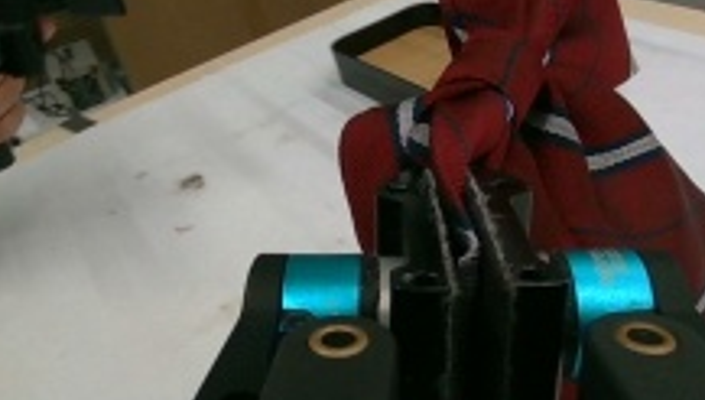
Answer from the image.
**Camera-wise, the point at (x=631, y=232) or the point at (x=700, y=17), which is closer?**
The point at (x=631, y=232)

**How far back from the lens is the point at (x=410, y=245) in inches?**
3.6 in

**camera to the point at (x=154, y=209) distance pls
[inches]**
18.4 in

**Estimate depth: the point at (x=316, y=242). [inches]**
15.4 in

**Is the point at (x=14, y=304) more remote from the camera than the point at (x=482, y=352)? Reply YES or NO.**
YES

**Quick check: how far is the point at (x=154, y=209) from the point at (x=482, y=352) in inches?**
16.0 in

